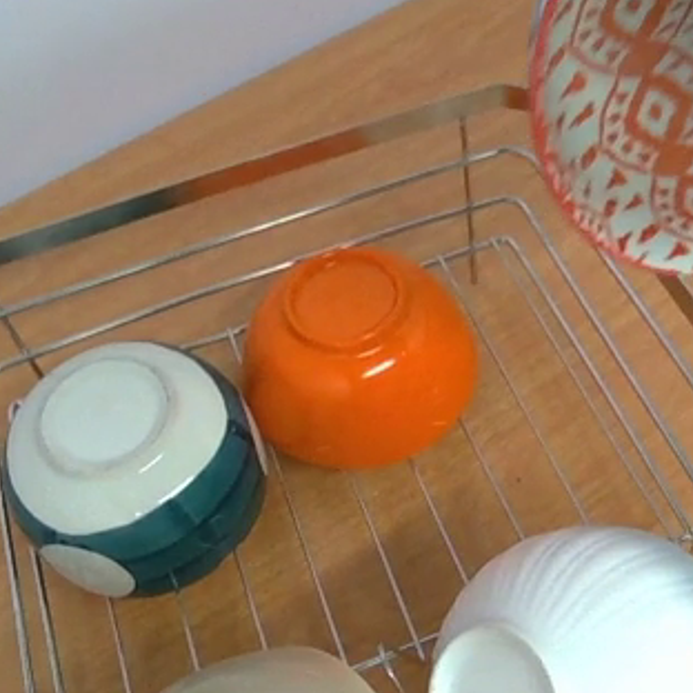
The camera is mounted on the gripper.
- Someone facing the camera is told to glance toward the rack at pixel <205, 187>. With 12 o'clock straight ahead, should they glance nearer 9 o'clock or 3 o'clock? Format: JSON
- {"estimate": "3 o'clock"}
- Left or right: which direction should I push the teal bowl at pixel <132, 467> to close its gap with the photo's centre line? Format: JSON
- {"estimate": "right"}
